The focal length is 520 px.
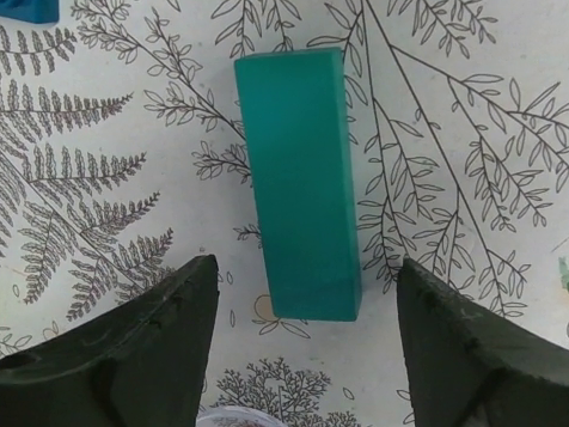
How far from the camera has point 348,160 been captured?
0.446 feet

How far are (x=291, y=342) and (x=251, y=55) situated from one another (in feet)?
0.31

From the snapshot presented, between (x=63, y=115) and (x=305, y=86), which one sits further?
(x=63, y=115)

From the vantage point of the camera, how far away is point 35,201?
17.6 cm

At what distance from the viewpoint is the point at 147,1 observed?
0.455 ft

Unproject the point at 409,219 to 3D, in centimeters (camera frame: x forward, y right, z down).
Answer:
(14.4, 3.6, 0.2)

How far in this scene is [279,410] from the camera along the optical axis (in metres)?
0.19

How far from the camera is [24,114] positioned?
16.3cm

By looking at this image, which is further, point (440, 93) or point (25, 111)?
point (25, 111)

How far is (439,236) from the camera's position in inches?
5.66

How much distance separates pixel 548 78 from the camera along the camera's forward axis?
120mm

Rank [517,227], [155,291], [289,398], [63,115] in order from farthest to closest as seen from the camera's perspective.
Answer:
[289,398], [63,115], [517,227], [155,291]

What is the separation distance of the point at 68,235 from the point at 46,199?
0.01 meters

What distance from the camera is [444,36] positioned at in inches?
4.83

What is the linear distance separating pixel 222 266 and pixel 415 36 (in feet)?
0.30

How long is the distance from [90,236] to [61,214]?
0.01m

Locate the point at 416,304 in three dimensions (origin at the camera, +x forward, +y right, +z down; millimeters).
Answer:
(121, 32, 22)

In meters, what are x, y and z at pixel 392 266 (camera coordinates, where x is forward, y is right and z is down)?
(0.152, 0.032, 0.016)

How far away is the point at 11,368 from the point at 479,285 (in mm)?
120

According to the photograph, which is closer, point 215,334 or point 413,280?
point 413,280

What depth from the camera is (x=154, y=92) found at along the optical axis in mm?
149

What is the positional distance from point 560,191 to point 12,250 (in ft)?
0.59

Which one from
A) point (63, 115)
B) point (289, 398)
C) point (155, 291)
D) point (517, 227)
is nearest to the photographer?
point (155, 291)
